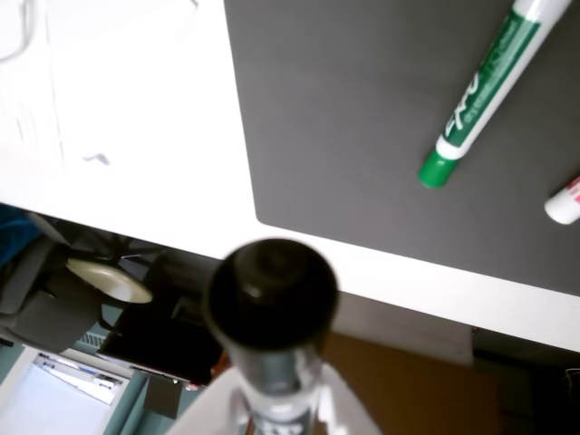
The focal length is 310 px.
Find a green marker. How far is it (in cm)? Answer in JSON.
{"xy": [530, 20], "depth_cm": 11.7}
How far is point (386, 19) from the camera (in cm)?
14.6
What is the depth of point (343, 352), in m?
0.607
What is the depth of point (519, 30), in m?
0.122
